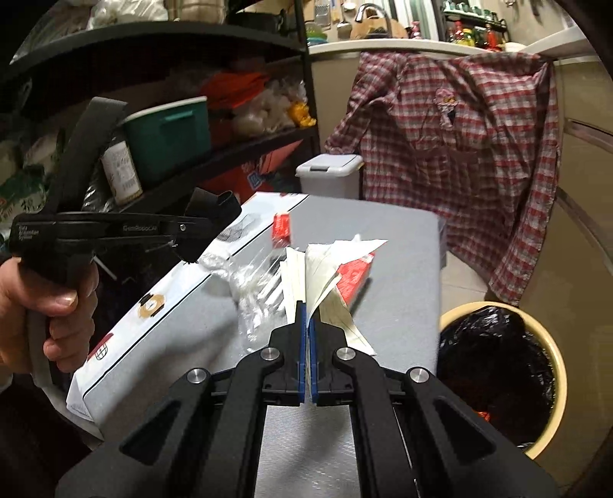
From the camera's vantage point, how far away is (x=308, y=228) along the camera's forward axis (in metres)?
0.489

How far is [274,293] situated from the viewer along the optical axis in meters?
0.312

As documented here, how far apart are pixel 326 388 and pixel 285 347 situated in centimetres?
2.5

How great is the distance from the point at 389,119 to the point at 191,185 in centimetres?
70.8

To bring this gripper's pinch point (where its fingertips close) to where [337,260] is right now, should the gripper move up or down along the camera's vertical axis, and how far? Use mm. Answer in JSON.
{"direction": "up", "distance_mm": 31}

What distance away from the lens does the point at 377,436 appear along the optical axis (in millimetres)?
43

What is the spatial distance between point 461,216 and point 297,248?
67.4 centimetres

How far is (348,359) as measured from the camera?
0.074m

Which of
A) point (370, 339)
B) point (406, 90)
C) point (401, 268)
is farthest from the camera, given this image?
point (406, 90)

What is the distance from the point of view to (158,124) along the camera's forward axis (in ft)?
1.154

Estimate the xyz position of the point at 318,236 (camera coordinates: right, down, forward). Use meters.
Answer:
(0.024, -0.028, 0.460)

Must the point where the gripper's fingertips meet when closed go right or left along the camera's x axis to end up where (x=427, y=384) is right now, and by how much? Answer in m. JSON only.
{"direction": "right", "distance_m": 0.037}

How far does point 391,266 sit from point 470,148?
53.0 centimetres

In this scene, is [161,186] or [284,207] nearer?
[161,186]

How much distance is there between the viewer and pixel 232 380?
0.064 metres

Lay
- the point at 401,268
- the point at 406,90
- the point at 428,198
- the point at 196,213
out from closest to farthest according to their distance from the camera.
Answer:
the point at 196,213 < the point at 401,268 < the point at 406,90 < the point at 428,198

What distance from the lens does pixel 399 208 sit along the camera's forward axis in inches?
20.68

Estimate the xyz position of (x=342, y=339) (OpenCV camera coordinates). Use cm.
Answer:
(1.5, 3.6, 9.1)

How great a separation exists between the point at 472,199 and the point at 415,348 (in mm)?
683

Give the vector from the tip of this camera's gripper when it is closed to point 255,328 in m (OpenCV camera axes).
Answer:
(-0.069, 0.065, 0.165)

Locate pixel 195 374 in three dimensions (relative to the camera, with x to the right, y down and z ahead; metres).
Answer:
(-0.037, 0.041, 0.064)

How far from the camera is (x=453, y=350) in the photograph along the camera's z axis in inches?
11.23

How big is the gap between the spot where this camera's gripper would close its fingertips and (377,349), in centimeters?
16.4

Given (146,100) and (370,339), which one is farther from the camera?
(146,100)

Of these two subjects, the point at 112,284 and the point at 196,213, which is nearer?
the point at 196,213

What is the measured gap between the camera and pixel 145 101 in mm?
519

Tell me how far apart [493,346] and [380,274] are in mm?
219
